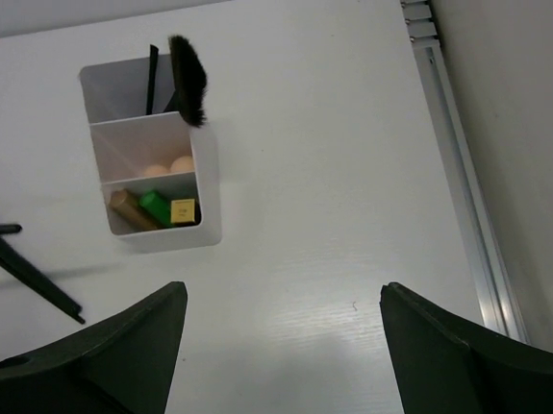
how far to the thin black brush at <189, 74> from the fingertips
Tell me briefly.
The separation between the fingertips and the thin black brush at <189, 74> measures 9.0 inches.

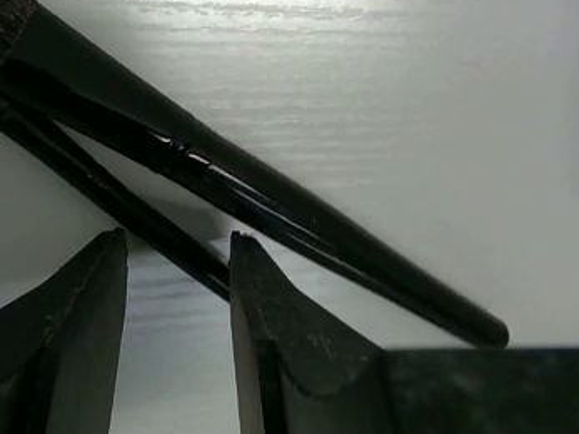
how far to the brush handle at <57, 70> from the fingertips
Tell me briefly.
The separation between the fingertips and the brush handle at <57, 70> measures 1.9 inches.

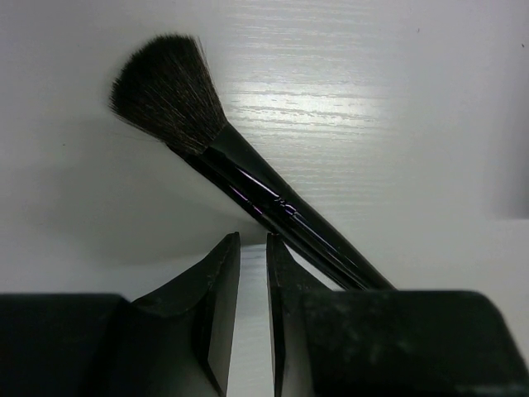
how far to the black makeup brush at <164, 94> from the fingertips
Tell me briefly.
The separation between the fingertips and the black makeup brush at <164, 94> measures 2.8 inches.

